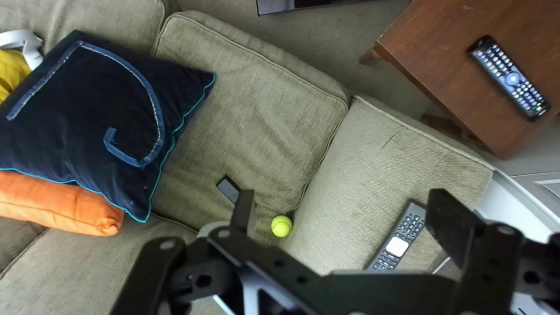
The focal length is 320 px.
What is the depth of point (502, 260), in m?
0.092
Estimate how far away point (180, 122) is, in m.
0.545
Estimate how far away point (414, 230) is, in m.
0.489
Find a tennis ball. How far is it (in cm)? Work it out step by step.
Position in the image: (281, 226)
Opposite edges: (270, 226), (292, 226)
Size in pixels = 292 - 270 = 22 px
Actual size ≈ 4.3 cm
Distance from the camera = focal length * actual size / size in pixels = 320 * 4.3 / 22 = 62.5 cm
